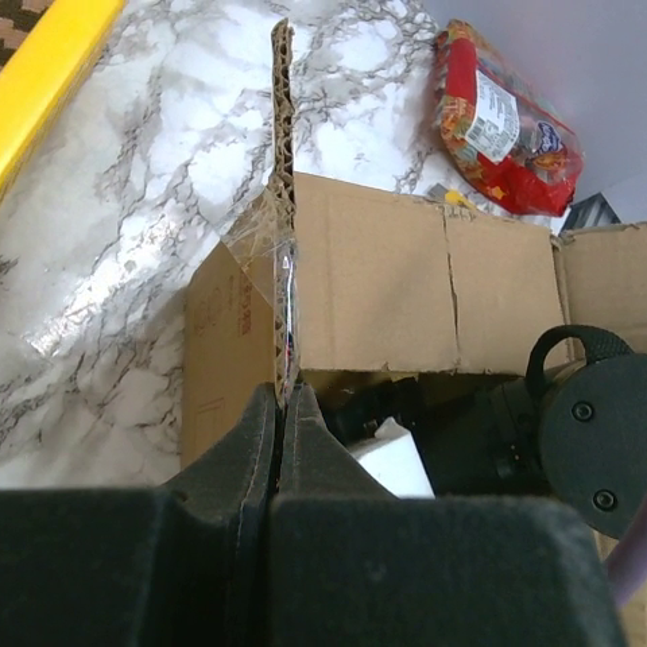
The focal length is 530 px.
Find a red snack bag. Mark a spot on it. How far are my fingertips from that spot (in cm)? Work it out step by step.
Where the fingertips would meet: at (286, 396), depth ~ 14.9 cm
Red snack bag: at (508, 142), depth ~ 55.3 cm
Ahead = object depth - fingertip depth = 55.3 - 14.9 = 40.4 cm
Right of the fingertips ~ 21.6 cm
Down from the fingertips ~ -21.6 cm
Total distance = sqrt(ahead**2 + right**2 + down**2) = sqrt(40.4**2 + 21.6**2 + (-21.6)**2) = 50.6 cm
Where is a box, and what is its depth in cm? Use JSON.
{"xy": [415, 286], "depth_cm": 25.1}
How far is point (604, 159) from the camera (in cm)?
70.1
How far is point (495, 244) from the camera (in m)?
0.283
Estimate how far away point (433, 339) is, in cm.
24.9
